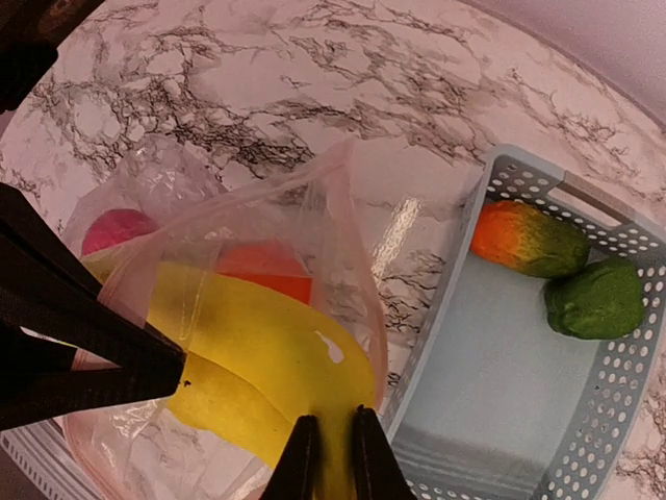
The depth of pixel (605,216) is 23.7 cm.
In camera coordinates, pixel (617,379) has a depth of 23.4 cm.
Comparing pixel (277,318) with pixel (103,177), the object at greater depth is pixel (103,177).
The z-distance from the camera to pixel (103,151) is 36.5 cm.
The depth of pixel (554,134) is 31.9 cm.
